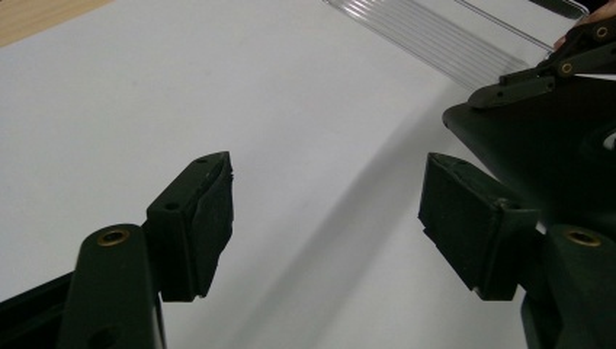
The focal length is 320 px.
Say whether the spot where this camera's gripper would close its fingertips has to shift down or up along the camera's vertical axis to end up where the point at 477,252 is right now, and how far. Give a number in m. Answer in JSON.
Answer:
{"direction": "down", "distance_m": 0.017}

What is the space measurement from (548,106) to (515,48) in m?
0.280

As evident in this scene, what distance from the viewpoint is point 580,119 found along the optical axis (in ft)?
0.531

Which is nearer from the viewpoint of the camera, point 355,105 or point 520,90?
point 520,90

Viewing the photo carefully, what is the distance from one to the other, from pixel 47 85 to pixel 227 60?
0.154 metres

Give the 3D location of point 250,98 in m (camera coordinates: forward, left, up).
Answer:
(0.293, 0.053, 0.071)

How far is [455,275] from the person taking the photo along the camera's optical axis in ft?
0.776

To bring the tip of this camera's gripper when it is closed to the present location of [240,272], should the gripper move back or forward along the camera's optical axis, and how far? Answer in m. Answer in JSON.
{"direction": "forward", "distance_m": 0.104}

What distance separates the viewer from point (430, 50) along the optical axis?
0.365 metres

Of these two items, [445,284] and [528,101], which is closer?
[528,101]

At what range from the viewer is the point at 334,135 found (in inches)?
11.23

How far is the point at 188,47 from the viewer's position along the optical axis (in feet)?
1.027

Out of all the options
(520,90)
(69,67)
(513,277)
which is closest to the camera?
(513,277)

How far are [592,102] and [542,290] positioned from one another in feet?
0.513

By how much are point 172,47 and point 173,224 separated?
0.295 meters

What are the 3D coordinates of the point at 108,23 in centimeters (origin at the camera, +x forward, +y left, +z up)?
(31.3, 20.0, 15.1)

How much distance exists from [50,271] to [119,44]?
215 mm

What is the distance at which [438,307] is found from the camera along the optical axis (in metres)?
0.223

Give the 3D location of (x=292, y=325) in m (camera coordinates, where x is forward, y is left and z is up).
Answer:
(0.204, 0.010, -0.097)

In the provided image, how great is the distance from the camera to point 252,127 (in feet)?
0.909

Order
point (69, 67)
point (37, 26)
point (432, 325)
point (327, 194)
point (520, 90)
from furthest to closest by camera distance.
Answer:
point (37, 26) > point (69, 67) > point (327, 194) > point (432, 325) > point (520, 90)

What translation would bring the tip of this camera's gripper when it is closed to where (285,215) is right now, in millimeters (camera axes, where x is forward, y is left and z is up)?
(129, 27, -29)

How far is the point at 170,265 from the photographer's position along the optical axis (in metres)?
0.074

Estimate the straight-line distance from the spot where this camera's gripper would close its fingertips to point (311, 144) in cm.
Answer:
16.8

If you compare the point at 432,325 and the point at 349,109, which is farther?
the point at 349,109

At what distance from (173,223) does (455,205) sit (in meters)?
0.072

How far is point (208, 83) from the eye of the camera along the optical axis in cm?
29.4
